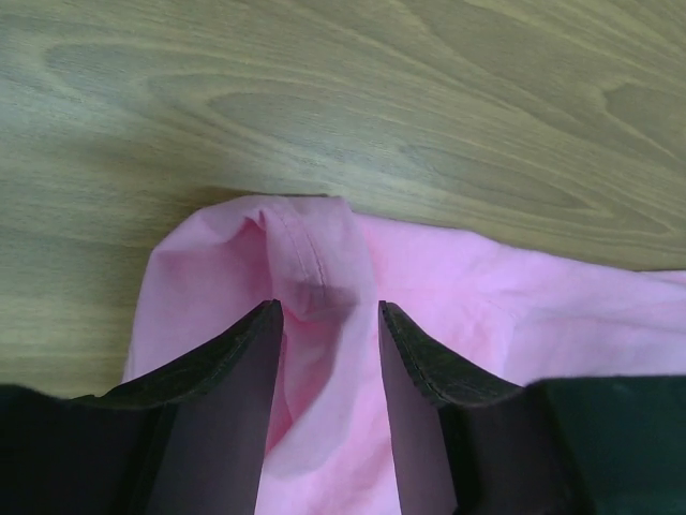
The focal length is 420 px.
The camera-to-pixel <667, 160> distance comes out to 310 millimetres.
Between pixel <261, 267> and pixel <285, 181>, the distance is 42 millimetres.
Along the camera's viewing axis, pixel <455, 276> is 231 millimetres out.
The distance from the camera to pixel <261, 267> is 183 millimetres.
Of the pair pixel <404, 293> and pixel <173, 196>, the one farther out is pixel <404, 293>.
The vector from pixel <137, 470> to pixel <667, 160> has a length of 385 millimetres.
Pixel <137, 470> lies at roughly 53 millimetres from the camera.
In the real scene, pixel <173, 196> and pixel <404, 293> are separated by 121 millimetres, point to point.
